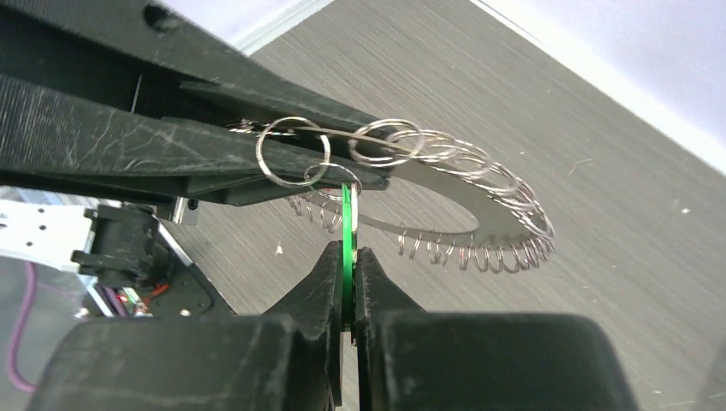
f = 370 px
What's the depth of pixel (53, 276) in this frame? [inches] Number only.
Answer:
20.2
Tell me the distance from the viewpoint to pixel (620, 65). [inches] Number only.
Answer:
25.0
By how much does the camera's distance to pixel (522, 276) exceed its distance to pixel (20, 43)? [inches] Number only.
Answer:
17.1
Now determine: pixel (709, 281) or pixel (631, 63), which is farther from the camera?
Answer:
pixel (631, 63)
